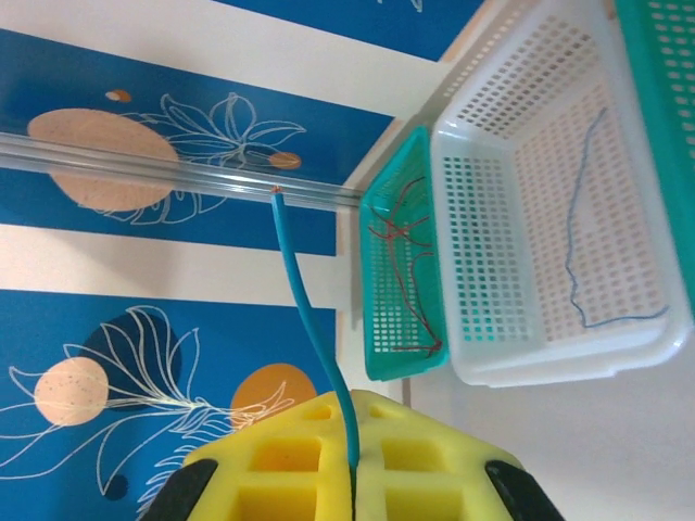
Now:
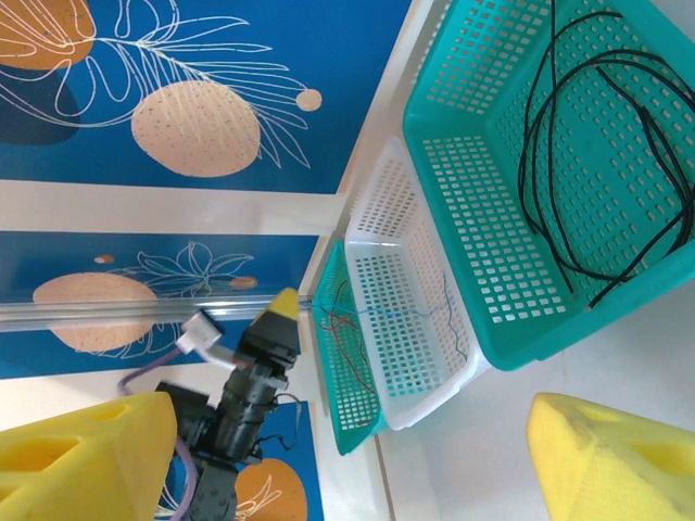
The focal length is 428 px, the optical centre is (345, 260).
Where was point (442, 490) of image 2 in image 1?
hidden
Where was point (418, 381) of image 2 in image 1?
[501, 327]
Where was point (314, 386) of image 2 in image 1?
[345, 295]
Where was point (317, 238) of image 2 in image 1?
[391, 120]
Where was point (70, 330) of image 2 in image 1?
[72, 179]
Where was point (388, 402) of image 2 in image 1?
[459, 344]
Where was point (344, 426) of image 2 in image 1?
[378, 347]
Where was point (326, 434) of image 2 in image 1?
[351, 350]
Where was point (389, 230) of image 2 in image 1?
[498, 126]
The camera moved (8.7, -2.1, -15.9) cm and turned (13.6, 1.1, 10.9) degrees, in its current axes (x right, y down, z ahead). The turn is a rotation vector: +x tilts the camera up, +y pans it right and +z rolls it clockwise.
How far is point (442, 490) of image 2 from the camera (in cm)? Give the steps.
Same point in image 1: hidden, so can't triangulate
Depth ~ 66.4 cm
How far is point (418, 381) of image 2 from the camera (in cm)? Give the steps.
Same point in image 1: (501, 327)
Lens distortion: small
With the camera's turn undone = (501, 327) rotated by (-13.6, -1.1, -10.9) degrees = (521, 403)
Shift in x = 521 - 418 = 103 px
Pixels from centre = 521 - 345 = 176 px
Depth = (focal length * move right - pixels from centre * move ahead) / shift = (428 * 8.7 - 176 * (-15.9)) / 103 = (3723.6 - (-2798.4)) / 103 = 6522 / 103 = 63.3 cm
